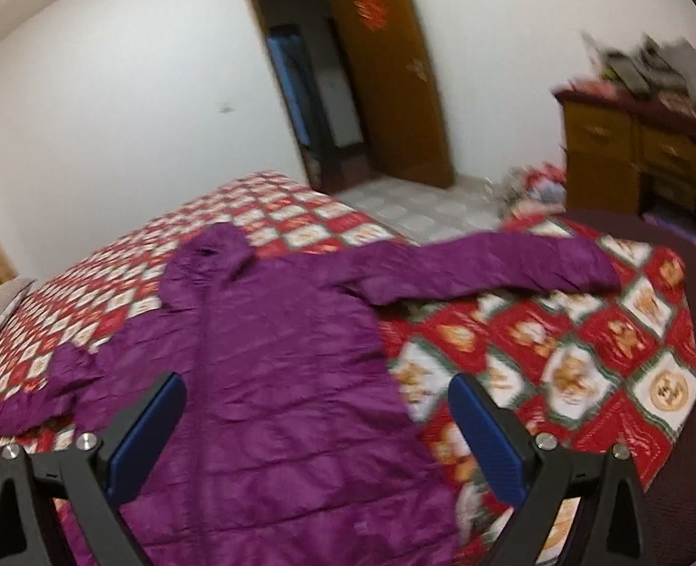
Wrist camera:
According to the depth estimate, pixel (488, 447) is 0.084 metres from the camera.
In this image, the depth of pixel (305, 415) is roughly 0.236 metres.
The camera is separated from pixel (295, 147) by 2.131 metres.
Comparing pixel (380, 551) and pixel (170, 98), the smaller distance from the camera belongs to pixel (380, 551).
